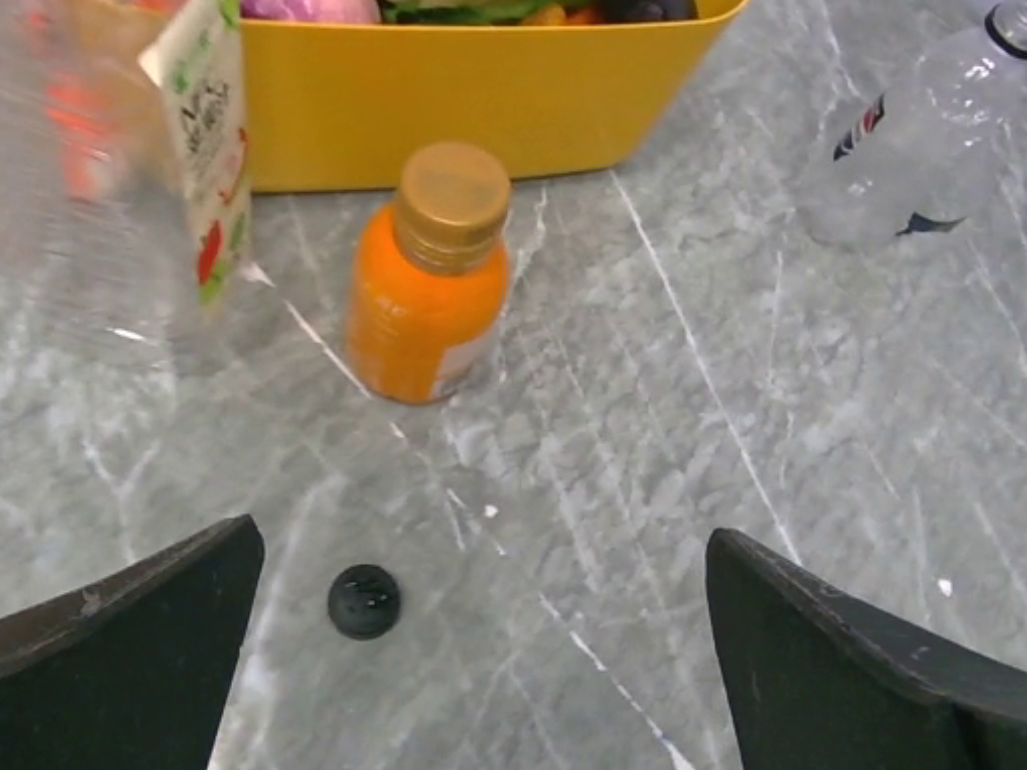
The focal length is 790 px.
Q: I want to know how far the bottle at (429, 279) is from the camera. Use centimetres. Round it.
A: 29 cm.
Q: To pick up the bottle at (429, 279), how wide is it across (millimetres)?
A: 58 mm.
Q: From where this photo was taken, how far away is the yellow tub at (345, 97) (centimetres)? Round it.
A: 33 cm.
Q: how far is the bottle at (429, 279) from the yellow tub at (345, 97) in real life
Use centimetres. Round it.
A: 10 cm.
